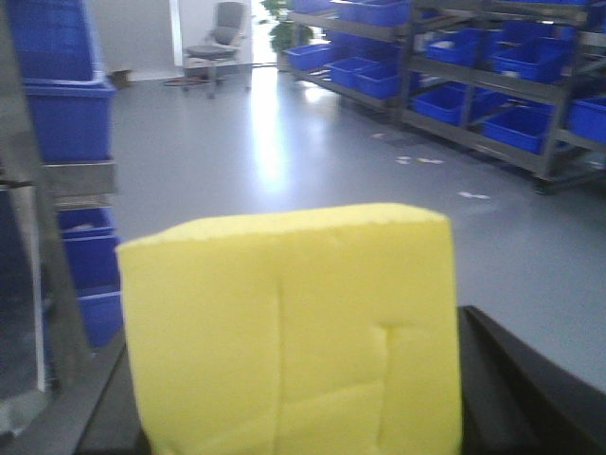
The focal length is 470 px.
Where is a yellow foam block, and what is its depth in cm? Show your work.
Location: (289, 332)
Edges: (127, 343), (457, 327)
Size in the image = √((457 - 127)² + (343 - 327)²) = 330 px
Physical size ≈ 5.8 cm
Distance from the camera = focal length · physical size / size in the image = 470 · 5.8 / 330 = 8.3 cm
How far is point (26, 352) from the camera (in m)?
0.448
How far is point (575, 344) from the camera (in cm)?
159.6
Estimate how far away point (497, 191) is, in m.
2.681
